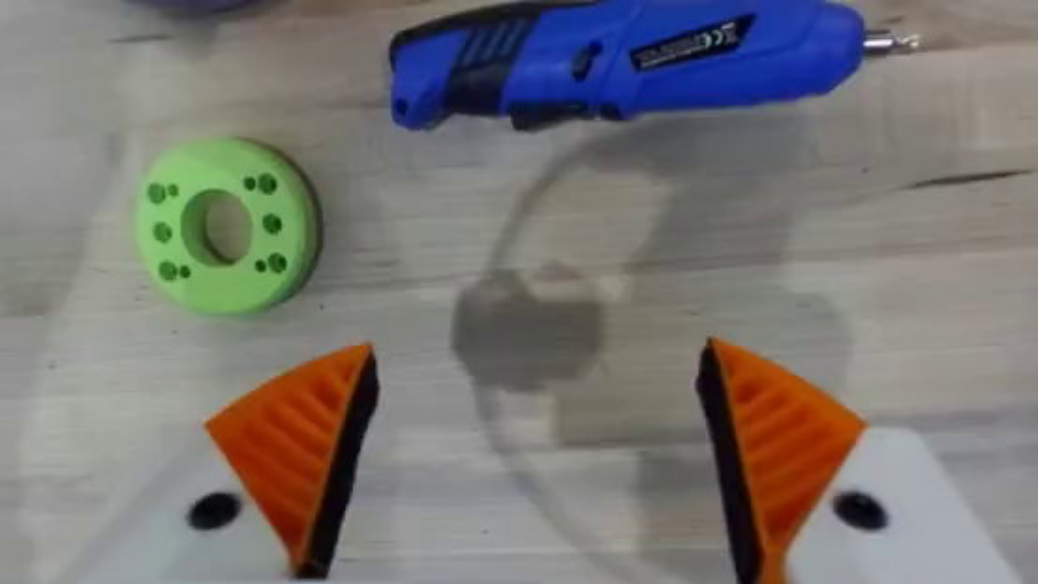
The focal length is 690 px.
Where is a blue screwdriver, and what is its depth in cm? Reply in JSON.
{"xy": [624, 59], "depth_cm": 28.8}
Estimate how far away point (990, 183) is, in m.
0.32
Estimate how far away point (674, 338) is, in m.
0.34
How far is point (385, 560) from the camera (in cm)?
37.9
